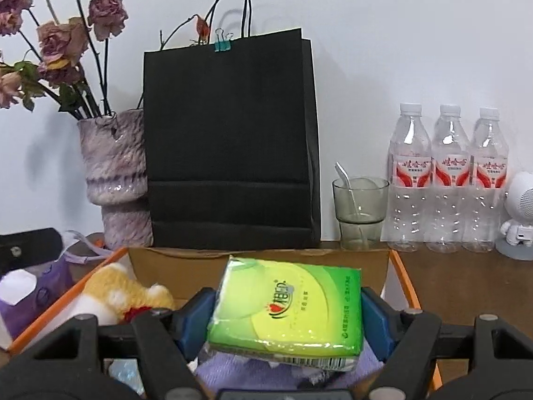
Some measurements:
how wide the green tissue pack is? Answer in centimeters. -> My estimate is 5.6 cm.
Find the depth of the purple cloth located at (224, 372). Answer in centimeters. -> Approximately 23.3 cm.
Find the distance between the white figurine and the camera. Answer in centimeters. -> 43.5 cm or so.
